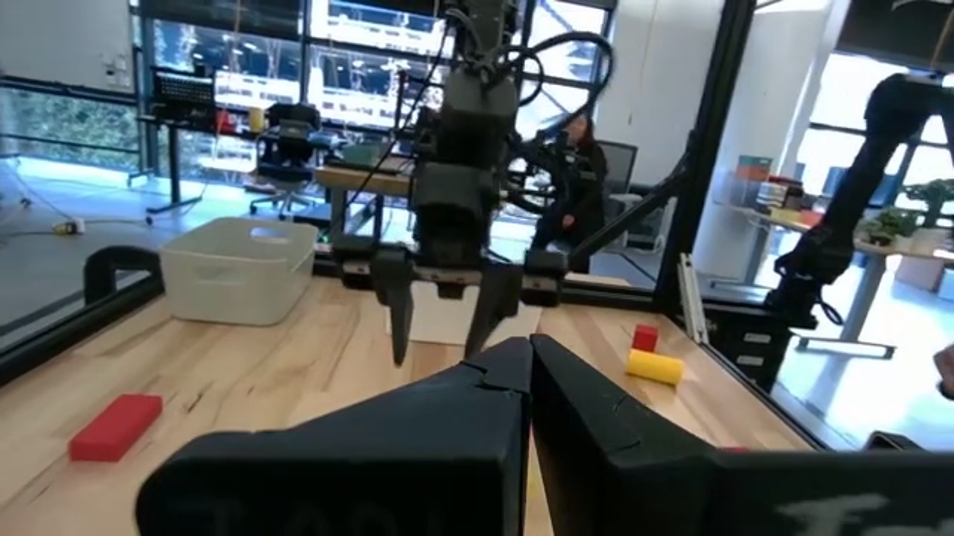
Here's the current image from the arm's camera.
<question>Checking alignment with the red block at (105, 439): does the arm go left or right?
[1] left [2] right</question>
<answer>1</answer>
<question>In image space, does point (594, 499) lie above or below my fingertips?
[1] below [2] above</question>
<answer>1</answer>
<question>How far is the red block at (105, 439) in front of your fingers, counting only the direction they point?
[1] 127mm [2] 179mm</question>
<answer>2</answer>
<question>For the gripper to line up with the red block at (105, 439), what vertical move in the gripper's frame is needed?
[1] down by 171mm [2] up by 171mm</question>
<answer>1</answer>
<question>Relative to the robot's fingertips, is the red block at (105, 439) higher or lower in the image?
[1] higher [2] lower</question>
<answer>2</answer>
